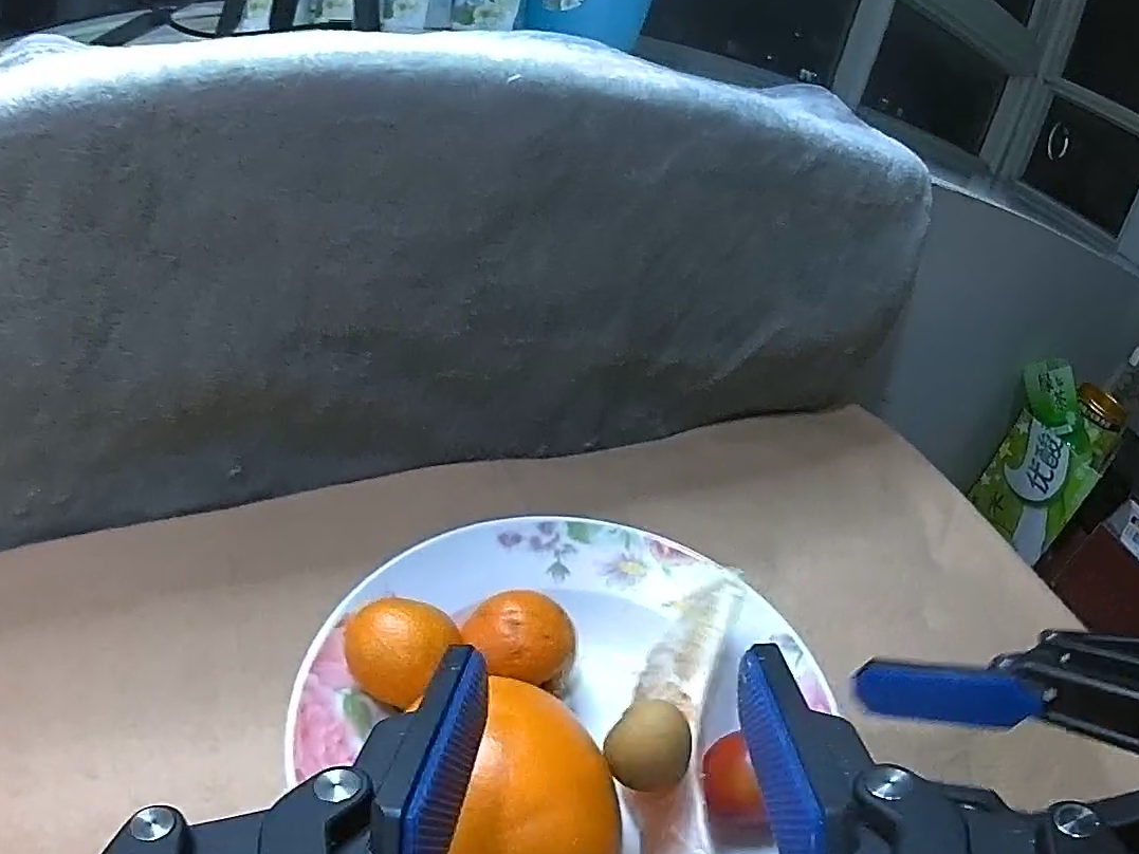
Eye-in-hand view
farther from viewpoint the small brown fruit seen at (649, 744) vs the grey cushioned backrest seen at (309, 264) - The grey cushioned backrest.
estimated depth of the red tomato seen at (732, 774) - 18 cm.
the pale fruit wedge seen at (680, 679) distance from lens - 20 cm.
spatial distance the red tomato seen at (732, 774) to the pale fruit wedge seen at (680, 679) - 4 cm.
